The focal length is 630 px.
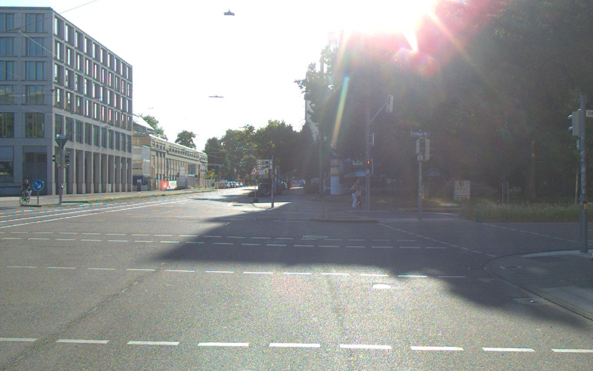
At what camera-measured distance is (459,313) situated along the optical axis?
7937 millimetres

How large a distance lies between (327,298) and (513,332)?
278 centimetres

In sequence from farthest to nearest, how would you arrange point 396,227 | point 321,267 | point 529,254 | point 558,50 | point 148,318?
point 558,50
point 396,227
point 529,254
point 321,267
point 148,318

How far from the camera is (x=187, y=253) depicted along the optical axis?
14.3m

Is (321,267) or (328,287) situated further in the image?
(321,267)

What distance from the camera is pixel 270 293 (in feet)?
30.1

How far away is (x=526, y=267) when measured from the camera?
12.1 m

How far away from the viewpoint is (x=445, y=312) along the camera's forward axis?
26.5ft

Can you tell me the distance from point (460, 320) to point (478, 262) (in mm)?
6032

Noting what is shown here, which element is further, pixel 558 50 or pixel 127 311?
pixel 558 50

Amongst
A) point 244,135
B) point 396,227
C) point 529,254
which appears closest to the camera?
point 529,254

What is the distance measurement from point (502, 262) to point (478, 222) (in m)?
10.8

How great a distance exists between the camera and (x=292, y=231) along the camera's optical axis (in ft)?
66.9

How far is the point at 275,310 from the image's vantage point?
310 inches

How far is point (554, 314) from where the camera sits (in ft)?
25.9

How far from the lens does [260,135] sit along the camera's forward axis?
7627 cm

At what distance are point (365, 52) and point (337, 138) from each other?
7.02 m

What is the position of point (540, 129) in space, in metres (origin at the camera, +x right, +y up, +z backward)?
(16.71, 3.62, -42.56)

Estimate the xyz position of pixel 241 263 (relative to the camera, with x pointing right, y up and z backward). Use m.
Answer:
(-1.08, -1.47, -12.56)

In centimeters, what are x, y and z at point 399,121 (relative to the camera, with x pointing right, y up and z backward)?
(717, 427, -4361)

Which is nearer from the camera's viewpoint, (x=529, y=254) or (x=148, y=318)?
(x=148, y=318)

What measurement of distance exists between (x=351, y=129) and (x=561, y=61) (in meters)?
16.0

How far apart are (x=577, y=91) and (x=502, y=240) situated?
26648mm
